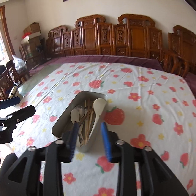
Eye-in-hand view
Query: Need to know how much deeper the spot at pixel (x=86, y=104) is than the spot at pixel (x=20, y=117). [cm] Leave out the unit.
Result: 28.0
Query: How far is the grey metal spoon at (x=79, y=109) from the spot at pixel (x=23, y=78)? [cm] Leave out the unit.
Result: 176.4
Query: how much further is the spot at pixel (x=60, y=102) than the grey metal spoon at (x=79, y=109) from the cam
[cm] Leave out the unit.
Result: 7.4
